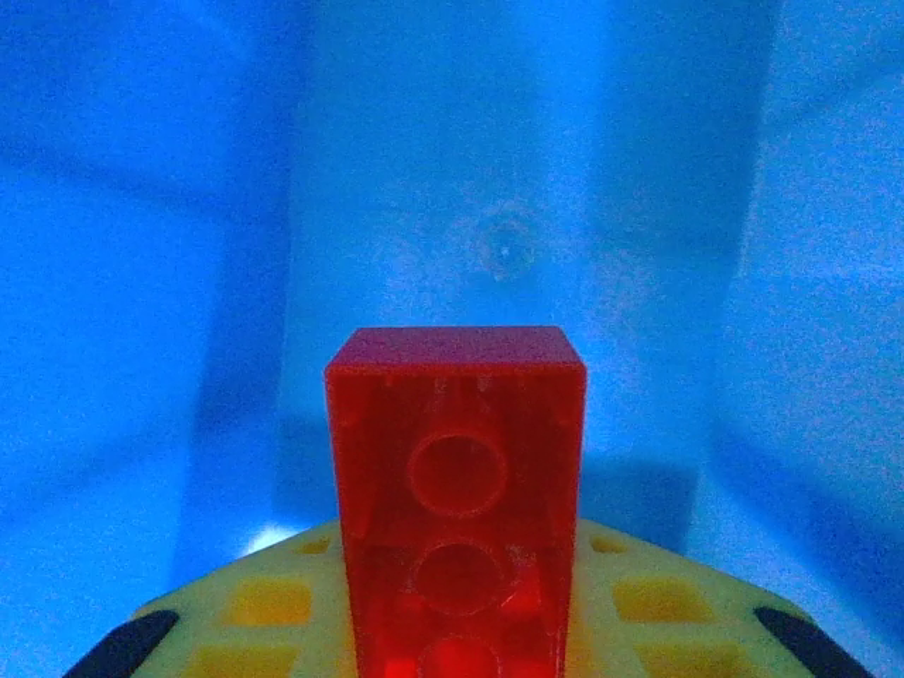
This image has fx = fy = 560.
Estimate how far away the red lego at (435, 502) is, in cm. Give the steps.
Real span ≈ 2.8 cm
Edges: (339, 502), (575, 502)
Span in pixels = 575 - 339 = 236 px
Depth = focal length * real span / span in pixels = 560 * 2.8 / 236 = 6.6 cm
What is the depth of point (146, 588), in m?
0.116
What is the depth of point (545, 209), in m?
0.150
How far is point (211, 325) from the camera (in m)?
0.128
